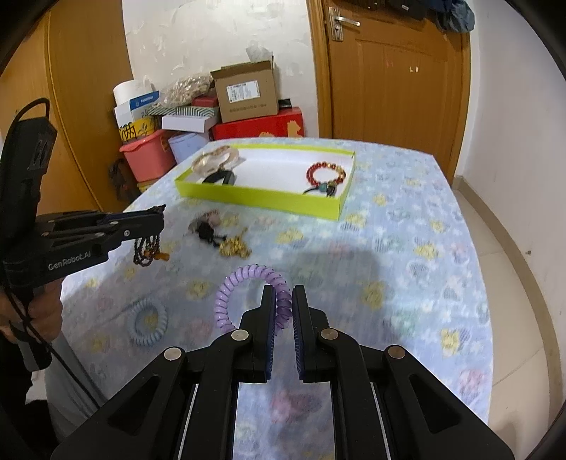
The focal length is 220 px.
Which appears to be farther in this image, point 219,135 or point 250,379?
point 219,135

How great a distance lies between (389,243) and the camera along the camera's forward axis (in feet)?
0.73

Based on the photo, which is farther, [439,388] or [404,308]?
[404,308]

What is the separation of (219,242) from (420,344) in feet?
0.78

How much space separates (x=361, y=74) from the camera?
738mm

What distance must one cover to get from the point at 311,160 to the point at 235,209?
16.9 cm

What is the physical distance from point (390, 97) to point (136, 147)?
1194 mm

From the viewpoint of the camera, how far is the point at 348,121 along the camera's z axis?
0.91m

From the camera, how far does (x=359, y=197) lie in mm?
290

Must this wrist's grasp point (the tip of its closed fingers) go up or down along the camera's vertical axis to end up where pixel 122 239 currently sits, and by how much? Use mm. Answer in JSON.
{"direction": "up", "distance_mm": 35}

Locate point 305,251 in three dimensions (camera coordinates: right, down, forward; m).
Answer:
(0.025, 0.015, 0.229)

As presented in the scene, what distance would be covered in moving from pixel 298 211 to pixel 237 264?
10.2cm

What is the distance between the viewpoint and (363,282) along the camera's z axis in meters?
0.19

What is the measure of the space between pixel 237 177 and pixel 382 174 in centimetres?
25.1

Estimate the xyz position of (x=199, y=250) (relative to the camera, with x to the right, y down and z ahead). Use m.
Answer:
(-0.099, 0.015, 0.249)

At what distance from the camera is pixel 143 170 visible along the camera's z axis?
0.82 meters

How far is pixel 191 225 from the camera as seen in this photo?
281 mm

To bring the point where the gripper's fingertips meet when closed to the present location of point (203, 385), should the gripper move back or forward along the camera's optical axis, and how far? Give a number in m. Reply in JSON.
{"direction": "back", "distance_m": 0.082}

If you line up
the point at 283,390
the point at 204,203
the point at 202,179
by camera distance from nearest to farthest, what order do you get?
the point at 283,390
the point at 204,203
the point at 202,179

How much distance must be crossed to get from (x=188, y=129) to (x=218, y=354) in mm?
902

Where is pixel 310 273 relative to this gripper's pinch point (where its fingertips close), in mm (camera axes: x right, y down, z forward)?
(27, -2, 79)

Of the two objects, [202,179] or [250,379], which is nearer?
[250,379]

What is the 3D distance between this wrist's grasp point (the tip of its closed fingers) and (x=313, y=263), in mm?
93

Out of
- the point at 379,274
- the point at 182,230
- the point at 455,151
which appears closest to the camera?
the point at 379,274

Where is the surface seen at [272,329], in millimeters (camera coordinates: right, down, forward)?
(-4, 37, 81)

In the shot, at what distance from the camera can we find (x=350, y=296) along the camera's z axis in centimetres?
18.4

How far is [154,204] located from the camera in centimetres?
35.1
